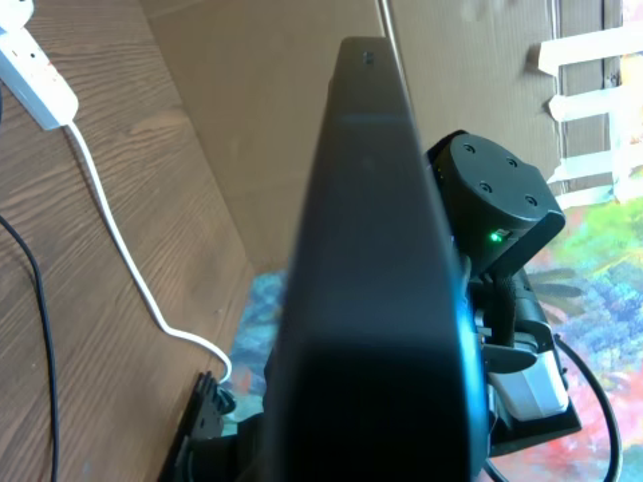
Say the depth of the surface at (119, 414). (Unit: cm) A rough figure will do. 50
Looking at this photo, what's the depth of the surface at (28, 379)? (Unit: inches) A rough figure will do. 16
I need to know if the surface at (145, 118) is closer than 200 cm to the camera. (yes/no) Yes
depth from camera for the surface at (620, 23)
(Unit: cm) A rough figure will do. 82
